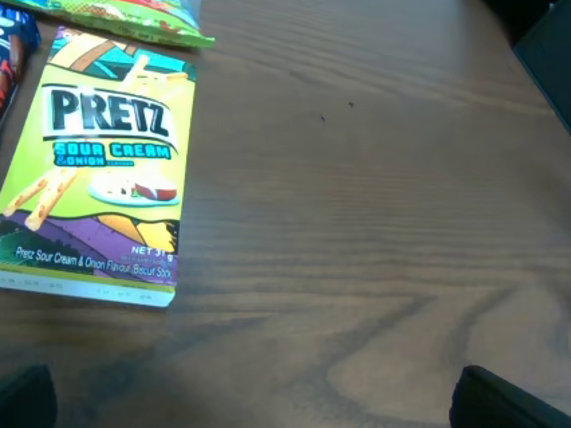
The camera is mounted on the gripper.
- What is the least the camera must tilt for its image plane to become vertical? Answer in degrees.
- 48 deg
